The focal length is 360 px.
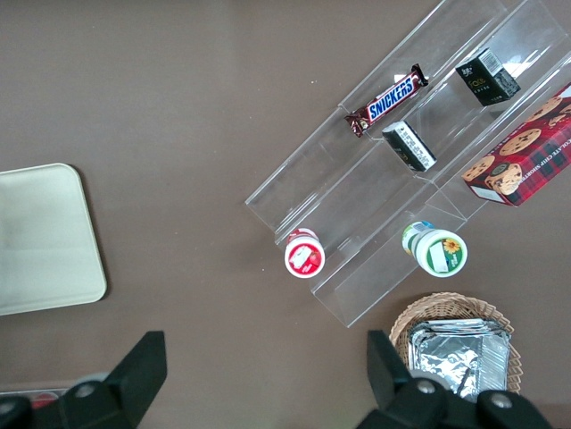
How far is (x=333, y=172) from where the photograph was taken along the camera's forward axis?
0.620m

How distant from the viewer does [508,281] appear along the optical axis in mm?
652

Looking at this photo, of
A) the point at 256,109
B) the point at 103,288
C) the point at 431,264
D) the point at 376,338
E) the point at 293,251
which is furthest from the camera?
the point at 103,288

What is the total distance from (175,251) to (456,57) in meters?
0.575

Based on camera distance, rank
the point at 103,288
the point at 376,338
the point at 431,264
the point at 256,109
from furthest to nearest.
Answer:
the point at 103,288
the point at 256,109
the point at 431,264
the point at 376,338

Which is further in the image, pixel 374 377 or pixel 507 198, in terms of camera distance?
pixel 507 198

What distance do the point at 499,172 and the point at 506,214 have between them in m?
0.275

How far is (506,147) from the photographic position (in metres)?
0.431

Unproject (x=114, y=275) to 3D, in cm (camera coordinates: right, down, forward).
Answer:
(-32.0, 11.6, 64.6)

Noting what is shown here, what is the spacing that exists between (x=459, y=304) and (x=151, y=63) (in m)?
0.672

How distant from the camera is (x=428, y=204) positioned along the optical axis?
1.862 ft

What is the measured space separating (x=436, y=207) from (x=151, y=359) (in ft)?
1.699

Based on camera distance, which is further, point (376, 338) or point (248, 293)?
point (248, 293)

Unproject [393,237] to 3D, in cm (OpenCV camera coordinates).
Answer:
(17.8, 4.4, 61.9)

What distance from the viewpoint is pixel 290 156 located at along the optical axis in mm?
612

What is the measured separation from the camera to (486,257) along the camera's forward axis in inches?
25.42

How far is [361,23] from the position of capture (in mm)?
581

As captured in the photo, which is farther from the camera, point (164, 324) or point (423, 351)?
point (164, 324)

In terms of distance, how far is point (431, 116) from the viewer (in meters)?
0.597

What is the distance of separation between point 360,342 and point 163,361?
1.950 ft

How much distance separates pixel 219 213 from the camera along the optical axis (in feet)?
2.067

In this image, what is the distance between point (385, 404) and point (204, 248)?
562 mm

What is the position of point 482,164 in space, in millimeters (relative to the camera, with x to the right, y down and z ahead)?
(245, -61, 456)
